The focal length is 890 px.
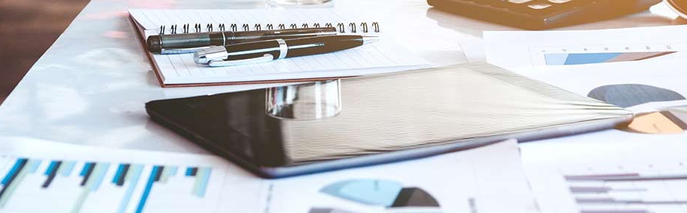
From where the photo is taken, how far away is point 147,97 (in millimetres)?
639

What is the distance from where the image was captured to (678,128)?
0.55 metres

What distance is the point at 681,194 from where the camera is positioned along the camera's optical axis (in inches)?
17.8

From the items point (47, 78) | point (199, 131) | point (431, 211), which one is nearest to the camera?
point (431, 211)

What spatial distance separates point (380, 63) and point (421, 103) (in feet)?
0.43

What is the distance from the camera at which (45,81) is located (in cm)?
68

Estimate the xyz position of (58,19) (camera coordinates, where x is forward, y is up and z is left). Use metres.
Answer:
(2.36, 0.23, 0.74)

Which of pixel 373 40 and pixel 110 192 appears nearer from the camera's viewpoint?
pixel 110 192

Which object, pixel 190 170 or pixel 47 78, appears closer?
pixel 190 170

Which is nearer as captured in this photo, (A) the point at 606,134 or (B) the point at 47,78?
(A) the point at 606,134

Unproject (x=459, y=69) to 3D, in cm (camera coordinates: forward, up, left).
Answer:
(66, 3, -9)

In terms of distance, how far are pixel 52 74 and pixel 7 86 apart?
4.17 ft

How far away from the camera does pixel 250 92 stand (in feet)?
1.94

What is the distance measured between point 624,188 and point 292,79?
11.5 inches

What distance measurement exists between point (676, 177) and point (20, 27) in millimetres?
2134

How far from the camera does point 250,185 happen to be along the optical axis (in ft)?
1.52

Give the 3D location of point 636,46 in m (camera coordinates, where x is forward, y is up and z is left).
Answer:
(0.75, 0.05, -0.25)

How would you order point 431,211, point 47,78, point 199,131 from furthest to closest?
point 47,78 > point 199,131 > point 431,211

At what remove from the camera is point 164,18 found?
2.73 ft

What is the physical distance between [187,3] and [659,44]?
1.61 feet

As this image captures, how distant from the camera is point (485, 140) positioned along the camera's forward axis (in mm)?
513

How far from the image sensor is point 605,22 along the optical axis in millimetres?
872

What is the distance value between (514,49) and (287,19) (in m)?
0.22
